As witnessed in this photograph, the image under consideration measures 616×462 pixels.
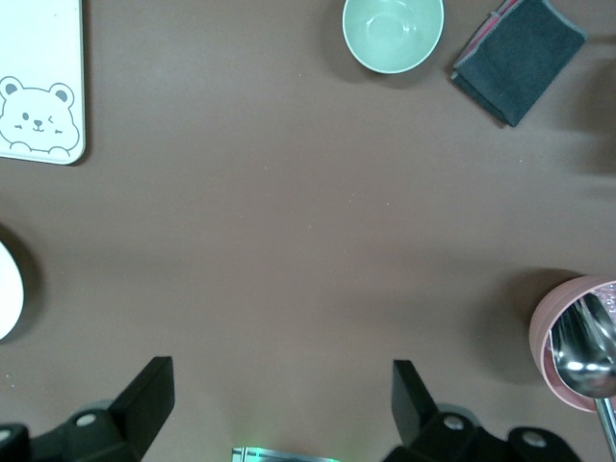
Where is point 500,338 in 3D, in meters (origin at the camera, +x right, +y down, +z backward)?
(0.302, 0.169, -0.589)

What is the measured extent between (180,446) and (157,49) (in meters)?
0.644

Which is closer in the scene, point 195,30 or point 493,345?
point 195,30

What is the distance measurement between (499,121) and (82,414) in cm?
56.3

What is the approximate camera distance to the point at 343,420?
631 millimetres

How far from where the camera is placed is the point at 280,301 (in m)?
0.584

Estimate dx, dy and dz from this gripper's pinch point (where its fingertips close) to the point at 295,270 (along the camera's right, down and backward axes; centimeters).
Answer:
(-1.3, -0.1, -40.8)

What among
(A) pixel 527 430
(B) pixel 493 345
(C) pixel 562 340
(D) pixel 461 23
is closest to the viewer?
(A) pixel 527 430

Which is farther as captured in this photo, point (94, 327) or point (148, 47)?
point (94, 327)

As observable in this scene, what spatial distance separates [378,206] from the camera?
0.546 m

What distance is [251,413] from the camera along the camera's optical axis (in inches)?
24.88

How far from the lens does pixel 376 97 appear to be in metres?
0.512

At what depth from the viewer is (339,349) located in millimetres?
601

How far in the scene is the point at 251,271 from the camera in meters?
0.574

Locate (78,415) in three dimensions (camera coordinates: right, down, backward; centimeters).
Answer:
(-6.6, 5.2, -10.5)

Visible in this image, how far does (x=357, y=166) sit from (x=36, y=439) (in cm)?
47.7

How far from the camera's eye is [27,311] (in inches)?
23.55

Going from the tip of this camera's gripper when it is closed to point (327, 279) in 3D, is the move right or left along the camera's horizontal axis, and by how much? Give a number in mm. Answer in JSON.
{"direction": "right", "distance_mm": 37}

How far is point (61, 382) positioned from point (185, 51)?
1.889 ft

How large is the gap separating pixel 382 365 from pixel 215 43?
1.779 feet

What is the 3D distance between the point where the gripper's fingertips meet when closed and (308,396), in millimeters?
505

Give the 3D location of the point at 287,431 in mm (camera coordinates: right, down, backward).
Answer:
(-40, 344, -639)

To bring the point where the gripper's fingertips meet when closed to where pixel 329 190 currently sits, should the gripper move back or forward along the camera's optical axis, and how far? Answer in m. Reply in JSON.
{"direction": "forward", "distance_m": 0.378}

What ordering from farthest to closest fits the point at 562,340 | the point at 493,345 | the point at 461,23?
the point at 493,345
the point at 562,340
the point at 461,23

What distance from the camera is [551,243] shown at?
0.552 metres

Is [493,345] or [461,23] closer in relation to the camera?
[461,23]

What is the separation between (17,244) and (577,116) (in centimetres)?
84.5
